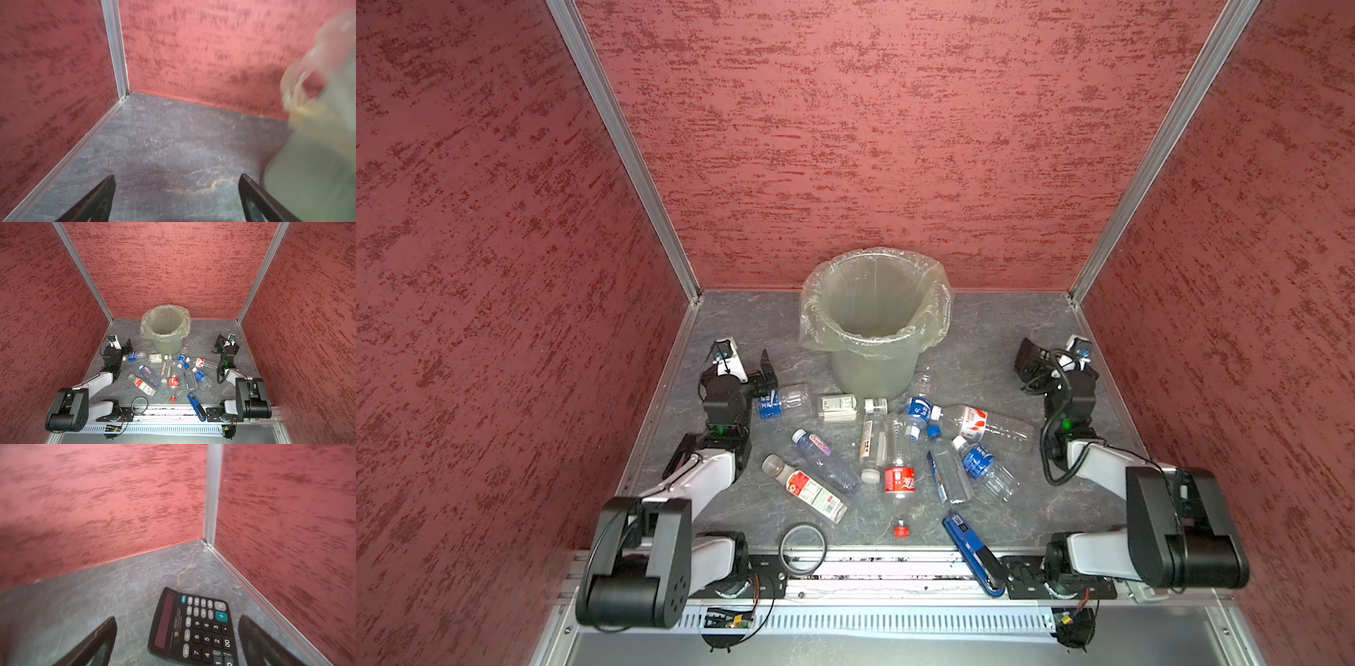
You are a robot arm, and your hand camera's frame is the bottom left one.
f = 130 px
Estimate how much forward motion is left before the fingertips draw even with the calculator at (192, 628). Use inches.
~3 in.
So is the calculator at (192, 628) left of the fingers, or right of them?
Right.
